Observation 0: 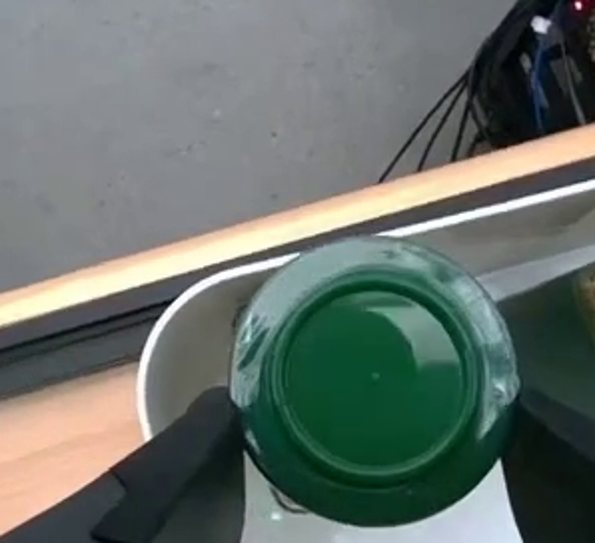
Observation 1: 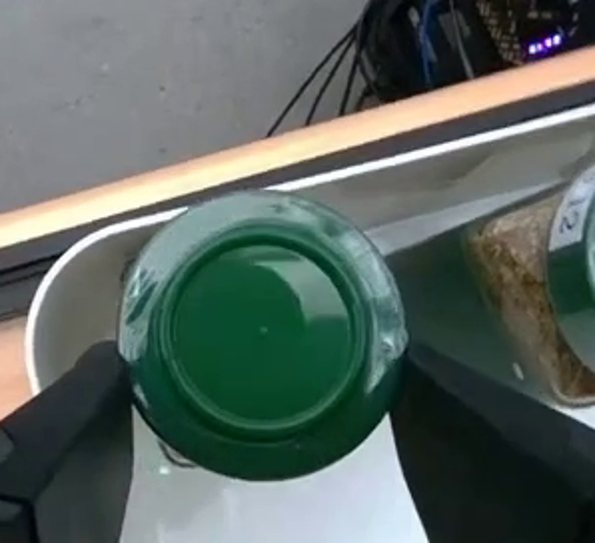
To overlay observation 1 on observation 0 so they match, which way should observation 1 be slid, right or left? right
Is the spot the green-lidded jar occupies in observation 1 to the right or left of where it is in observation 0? left
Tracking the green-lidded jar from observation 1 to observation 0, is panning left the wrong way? yes
